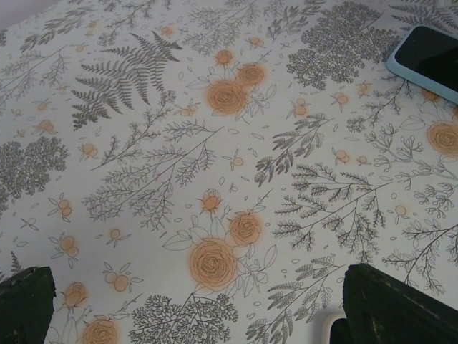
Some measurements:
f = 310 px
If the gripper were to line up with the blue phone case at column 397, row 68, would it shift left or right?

Right

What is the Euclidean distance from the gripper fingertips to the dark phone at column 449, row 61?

38.1 centimeters

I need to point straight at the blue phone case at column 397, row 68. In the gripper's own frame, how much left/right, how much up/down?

Right 21.4 centimeters, up 3.3 centimeters

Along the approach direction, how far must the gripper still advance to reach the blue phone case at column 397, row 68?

27.3 centimeters

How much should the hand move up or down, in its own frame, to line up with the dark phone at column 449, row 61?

Up 4.0 centimeters

